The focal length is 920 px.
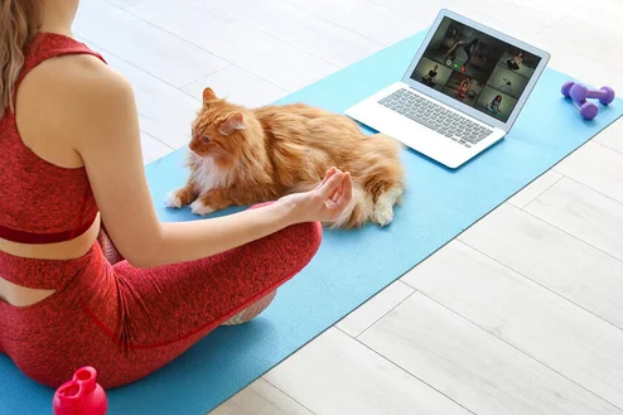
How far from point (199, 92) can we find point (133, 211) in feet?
4.30

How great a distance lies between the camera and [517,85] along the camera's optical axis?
2.52 m

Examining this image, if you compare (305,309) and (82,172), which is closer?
(82,172)

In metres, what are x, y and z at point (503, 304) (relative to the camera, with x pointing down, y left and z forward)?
(0.21, -0.42, 2.03)

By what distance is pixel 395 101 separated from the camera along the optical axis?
262 cm

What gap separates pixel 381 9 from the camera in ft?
10.6

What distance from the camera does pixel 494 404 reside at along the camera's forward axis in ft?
5.84

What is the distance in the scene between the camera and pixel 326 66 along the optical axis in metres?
2.85

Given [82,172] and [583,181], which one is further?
[583,181]

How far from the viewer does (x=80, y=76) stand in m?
1.27

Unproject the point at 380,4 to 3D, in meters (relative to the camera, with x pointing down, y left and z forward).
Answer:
(-0.72, -0.24, 3.25)

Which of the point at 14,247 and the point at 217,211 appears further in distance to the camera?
the point at 217,211

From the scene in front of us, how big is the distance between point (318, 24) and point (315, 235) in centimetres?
154

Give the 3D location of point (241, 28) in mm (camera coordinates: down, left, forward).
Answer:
(-584, 228, 2996)

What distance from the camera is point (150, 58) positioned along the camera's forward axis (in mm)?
2781

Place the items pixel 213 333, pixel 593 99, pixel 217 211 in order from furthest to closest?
1. pixel 593 99
2. pixel 217 211
3. pixel 213 333

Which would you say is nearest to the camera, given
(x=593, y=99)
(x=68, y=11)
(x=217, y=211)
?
(x=68, y=11)

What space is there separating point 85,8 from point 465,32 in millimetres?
1255

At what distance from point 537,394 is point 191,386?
67cm

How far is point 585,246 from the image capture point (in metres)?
2.23

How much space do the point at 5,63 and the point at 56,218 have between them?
0.86 feet

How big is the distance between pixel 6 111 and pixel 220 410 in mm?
700

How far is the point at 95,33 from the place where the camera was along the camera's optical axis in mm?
2872
